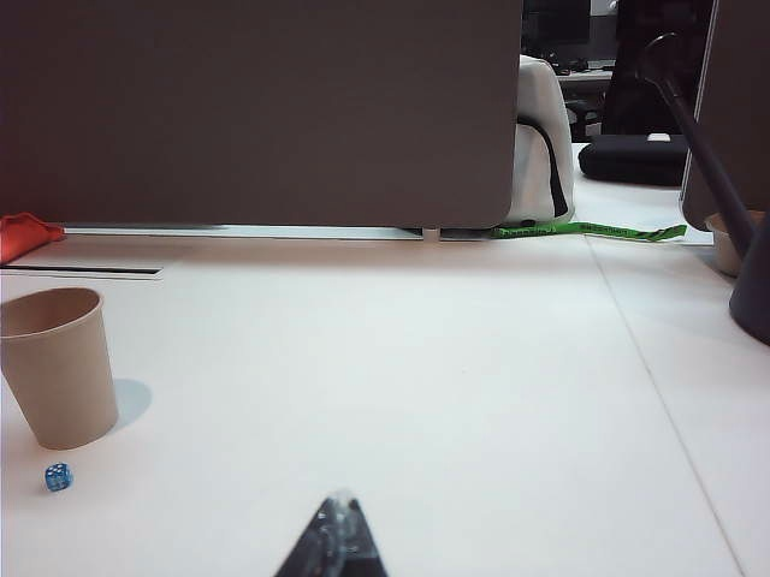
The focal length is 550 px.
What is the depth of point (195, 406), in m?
0.410
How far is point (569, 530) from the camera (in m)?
0.295
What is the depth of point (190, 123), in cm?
69.1
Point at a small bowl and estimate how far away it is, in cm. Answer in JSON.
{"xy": [728, 261], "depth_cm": 58.4}
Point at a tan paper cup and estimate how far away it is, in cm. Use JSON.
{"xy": [57, 373], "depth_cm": 34.6}
